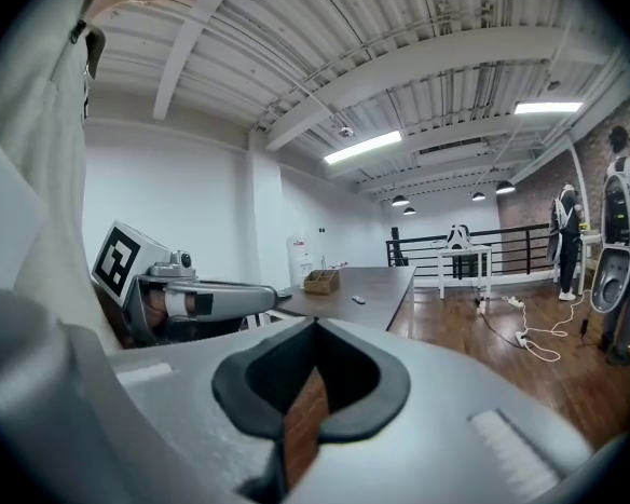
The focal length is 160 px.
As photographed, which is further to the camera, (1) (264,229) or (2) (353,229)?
(2) (353,229)

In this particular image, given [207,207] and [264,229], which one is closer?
[207,207]

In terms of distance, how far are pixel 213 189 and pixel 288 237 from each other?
144.8 centimetres

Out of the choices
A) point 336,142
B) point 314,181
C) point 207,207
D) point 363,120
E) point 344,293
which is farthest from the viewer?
point 314,181

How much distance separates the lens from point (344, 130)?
1.73m

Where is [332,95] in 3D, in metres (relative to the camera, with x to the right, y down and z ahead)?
(0.209, -1.766, 1.389)

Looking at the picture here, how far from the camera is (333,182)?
4.12 m

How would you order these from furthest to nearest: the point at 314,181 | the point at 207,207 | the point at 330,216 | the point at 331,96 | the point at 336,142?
1. the point at 330,216
2. the point at 314,181
3. the point at 336,142
4. the point at 207,207
5. the point at 331,96

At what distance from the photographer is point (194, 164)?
64.93 inches

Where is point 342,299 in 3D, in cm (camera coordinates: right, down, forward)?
(14.7, 25.5, 85.9)

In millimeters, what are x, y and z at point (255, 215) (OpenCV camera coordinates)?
(-822, -497, 2129)

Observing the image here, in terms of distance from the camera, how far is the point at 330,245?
385.8 centimetres

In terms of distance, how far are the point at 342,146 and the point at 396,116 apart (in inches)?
48.24

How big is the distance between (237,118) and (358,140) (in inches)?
87.14

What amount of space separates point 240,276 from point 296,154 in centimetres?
251.8

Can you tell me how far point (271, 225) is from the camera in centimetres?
233.4

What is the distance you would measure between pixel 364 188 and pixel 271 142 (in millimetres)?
3660

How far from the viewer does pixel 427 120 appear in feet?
6.51

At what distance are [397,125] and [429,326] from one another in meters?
3.14

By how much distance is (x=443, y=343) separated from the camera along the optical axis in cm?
121.2

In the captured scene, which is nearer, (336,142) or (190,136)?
(190,136)

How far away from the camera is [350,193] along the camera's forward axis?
4.79 metres

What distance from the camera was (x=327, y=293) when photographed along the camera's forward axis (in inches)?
39.55
